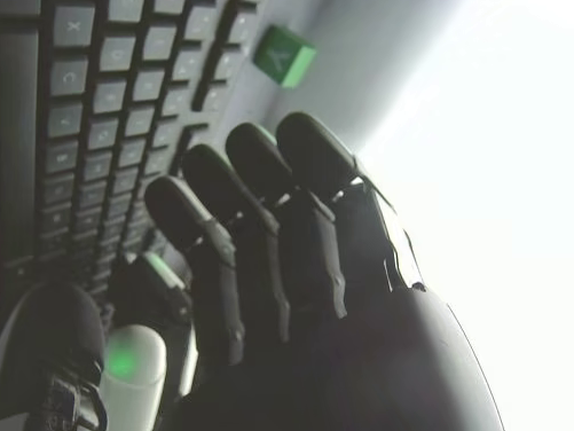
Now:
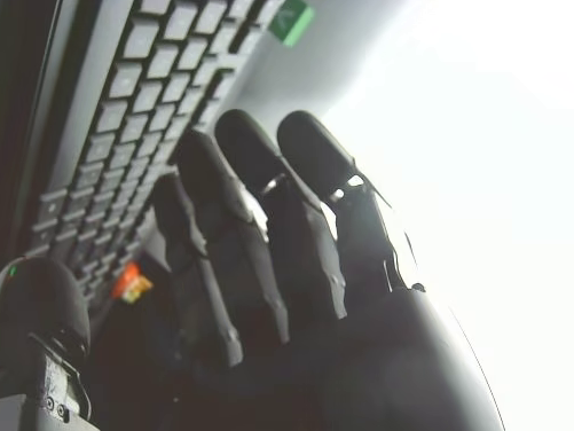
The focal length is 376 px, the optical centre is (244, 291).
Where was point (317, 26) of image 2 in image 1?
[331, 61]
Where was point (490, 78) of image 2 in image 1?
[538, 97]
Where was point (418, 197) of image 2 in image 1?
[461, 232]
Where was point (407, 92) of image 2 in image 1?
[439, 119]
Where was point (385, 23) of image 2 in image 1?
[406, 49]
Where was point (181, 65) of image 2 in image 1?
[128, 133]
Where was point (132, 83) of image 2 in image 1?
[70, 157]
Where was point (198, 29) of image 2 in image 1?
[136, 98]
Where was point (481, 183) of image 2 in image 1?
[537, 217]
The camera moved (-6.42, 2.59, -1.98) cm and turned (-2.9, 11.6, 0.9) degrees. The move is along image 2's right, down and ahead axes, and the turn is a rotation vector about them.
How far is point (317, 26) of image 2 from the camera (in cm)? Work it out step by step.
Same point in image 1: (331, 61)
Lens distortion: small
Without the rotation = (331, 61) rotated by (2.9, -11.6, -0.9) degrees = (251, 39)
Disparity in x = 251 − 317 = -66 px
Pixels from centre = 251 − 244 = 7 px
Depth = (focal length × move right − pixels from centre × move ahead) / disparity = (376 × (-6.42) − 7 × (-1.98)) / (-66) = (-2413.92 − (-13.86)) / (-66) = -2400.06 / (-66) = 36.4 cm
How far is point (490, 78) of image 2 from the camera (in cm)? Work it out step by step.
Same point in image 1: (538, 97)
Lens distortion: small
Without the rotation = (538, 97) rotated by (2.9, -11.6, -0.9) degrees = (434, 94)
Disparity in x = 434 − 490 = -56 px
Pixels from centre = 434 − 244 = 190 px
Depth = (focal length × move right − pixels from centre × move ahead) / disparity = (376 × (-6.42) − 190 × (-1.98)) / (-56) = (-2413.92 − (-376.2)) / (-56) = -2037.72 / (-56) = 36.4 cm
